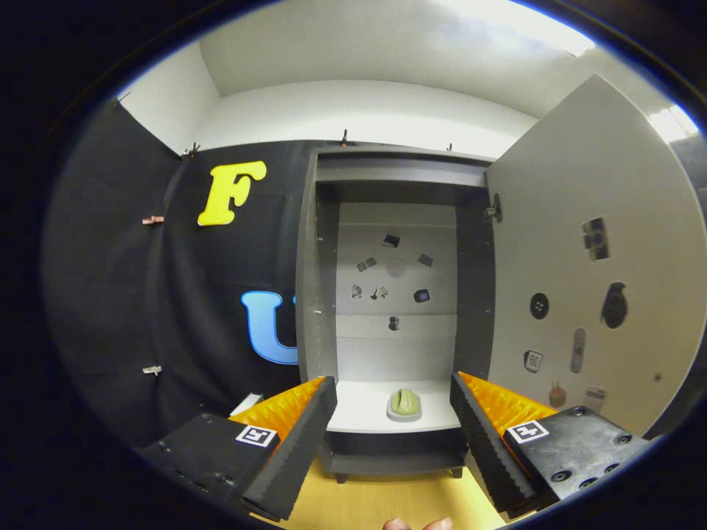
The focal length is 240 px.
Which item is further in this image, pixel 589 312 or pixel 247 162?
pixel 247 162

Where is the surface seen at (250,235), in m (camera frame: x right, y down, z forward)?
(-0.400, -0.129, 0.872)

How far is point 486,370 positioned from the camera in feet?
1.329

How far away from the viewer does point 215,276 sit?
0.841 meters

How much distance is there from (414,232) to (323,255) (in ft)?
1.010

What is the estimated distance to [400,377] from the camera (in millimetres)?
641

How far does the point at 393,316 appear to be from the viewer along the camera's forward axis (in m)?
0.670

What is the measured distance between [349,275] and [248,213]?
52.5 centimetres

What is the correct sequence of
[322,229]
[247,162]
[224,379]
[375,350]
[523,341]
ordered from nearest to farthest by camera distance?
[523,341] < [322,229] < [375,350] < [224,379] < [247,162]

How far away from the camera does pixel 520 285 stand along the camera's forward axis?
0.326 meters

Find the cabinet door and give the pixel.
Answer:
[594, 257]

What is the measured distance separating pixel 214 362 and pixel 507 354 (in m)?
0.991

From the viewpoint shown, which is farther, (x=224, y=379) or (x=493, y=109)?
(x=493, y=109)

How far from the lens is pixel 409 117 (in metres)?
1.029

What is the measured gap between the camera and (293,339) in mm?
819

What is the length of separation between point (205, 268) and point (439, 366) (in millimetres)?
938

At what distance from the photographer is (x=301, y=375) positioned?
374mm

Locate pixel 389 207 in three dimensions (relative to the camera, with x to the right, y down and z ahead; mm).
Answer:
(108, -206, 720)
